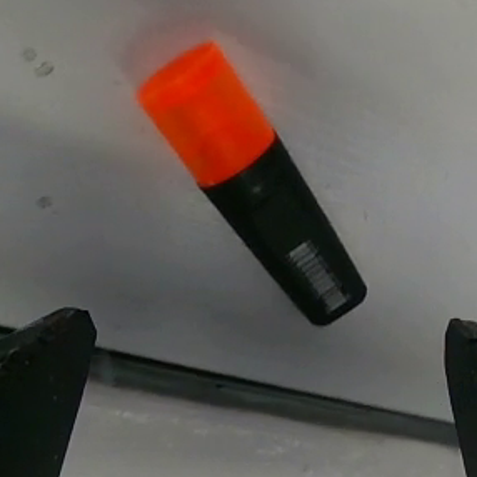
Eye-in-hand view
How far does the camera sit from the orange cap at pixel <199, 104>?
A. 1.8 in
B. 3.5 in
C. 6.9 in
C
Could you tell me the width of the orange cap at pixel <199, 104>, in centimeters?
2.6 cm.
